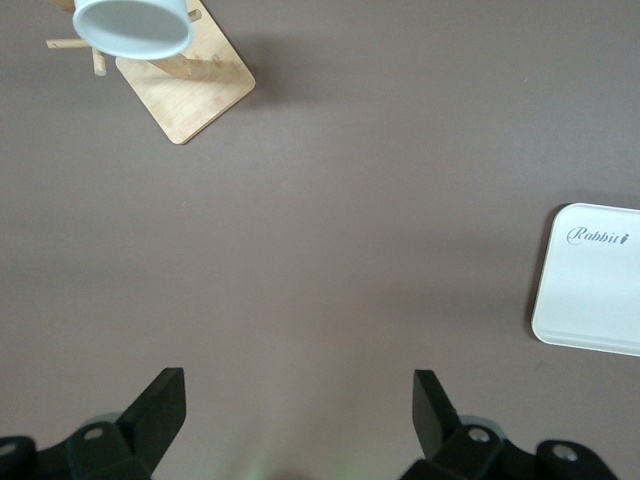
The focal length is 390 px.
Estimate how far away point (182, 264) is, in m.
0.638
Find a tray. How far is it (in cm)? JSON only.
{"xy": [595, 285], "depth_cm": 59.0}
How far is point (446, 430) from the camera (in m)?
0.113
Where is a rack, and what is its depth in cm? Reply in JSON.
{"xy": [185, 95], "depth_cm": 58.8}
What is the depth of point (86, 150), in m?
0.620
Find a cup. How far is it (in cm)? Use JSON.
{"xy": [133, 25], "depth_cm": 33.3}
